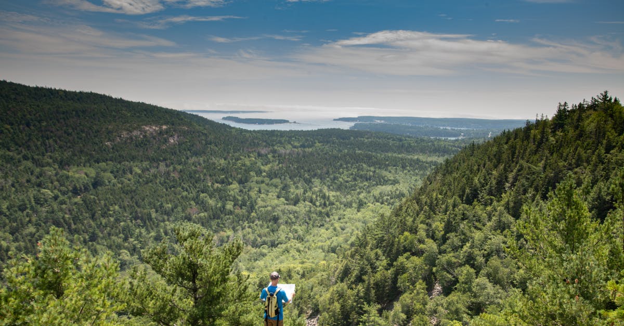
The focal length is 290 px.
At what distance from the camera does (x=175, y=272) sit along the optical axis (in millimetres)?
14977

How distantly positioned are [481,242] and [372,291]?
72.8 ft

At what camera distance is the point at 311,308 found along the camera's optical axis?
6806cm

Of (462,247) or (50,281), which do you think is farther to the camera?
(462,247)

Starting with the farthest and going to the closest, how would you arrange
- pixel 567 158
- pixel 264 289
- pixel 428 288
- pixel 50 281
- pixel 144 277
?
pixel 567 158 → pixel 428 288 → pixel 144 277 → pixel 50 281 → pixel 264 289

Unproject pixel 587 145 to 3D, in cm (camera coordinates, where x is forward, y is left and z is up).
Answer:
(6569, -6328, 394)

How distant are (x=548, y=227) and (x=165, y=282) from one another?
25441 millimetres

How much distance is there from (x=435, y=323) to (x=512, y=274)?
42.3ft

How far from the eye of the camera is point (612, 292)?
39.8 ft

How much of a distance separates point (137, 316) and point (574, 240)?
25.8 m

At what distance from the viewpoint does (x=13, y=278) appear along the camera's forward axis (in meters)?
10.5

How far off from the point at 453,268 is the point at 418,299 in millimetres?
10333

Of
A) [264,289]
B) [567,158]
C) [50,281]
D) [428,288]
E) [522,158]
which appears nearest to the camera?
[264,289]

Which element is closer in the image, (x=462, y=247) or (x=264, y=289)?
(x=264, y=289)

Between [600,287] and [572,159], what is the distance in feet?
216

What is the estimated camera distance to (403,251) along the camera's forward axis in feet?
216

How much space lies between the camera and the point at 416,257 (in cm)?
5884

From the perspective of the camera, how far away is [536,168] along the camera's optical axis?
66188 mm

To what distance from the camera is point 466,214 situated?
65375mm

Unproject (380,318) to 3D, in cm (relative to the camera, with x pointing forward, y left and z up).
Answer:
(4678, -1128, -2545)

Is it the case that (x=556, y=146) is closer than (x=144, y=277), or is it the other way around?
(x=144, y=277)

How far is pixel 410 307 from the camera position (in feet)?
151

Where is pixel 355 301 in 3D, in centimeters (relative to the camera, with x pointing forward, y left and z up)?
(5616, -853, -2718)
